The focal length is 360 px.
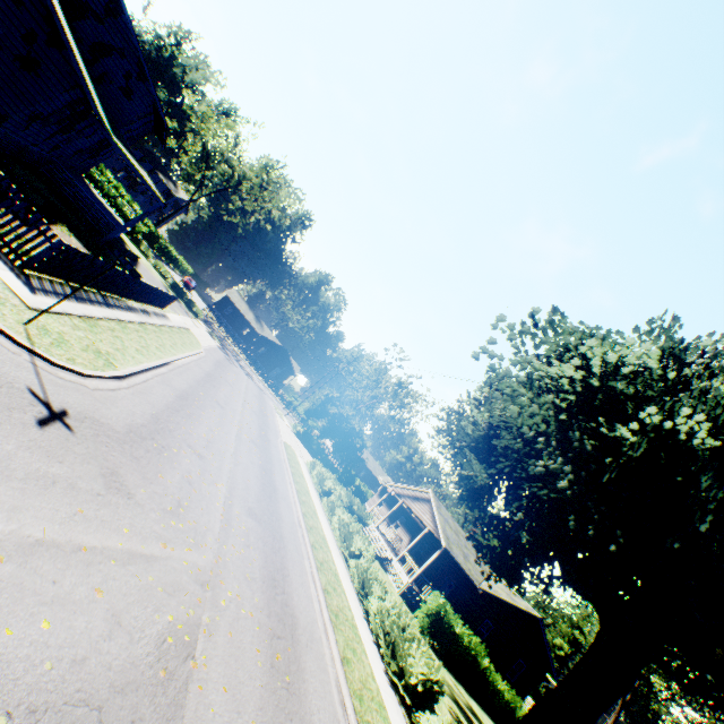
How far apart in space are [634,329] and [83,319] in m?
16.4

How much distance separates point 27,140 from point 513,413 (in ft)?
83.5

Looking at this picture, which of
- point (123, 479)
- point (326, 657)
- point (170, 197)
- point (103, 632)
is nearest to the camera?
point (103, 632)

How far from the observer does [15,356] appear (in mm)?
6562

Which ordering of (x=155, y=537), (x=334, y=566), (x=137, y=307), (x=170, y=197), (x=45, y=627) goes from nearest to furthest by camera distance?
(x=45, y=627) → (x=155, y=537) → (x=334, y=566) → (x=137, y=307) → (x=170, y=197)

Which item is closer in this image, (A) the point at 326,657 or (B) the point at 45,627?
(B) the point at 45,627

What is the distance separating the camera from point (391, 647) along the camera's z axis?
12.2 metres

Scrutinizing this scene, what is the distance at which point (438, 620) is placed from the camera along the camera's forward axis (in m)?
22.6

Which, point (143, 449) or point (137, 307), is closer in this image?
point (143, 449)

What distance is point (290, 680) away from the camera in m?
6.86

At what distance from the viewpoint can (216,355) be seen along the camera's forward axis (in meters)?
30.8

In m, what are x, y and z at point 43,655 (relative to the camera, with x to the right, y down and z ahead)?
(-3.14, 2.90, 3.57)

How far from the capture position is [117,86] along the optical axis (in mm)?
22500

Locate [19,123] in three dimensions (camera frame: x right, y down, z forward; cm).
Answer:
(-1422, -989, 1504)

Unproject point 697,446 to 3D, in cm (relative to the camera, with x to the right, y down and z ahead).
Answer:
(841, 211, 908)

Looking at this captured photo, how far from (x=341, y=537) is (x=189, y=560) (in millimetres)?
13097

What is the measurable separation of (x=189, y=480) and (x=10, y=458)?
4653mm

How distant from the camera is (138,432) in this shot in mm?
8617

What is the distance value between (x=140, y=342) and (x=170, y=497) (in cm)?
826

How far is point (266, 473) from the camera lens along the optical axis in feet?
54.9

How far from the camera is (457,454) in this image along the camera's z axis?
18.9 m

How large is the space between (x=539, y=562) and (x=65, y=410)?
629 inches

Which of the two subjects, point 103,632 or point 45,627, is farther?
point 103,632
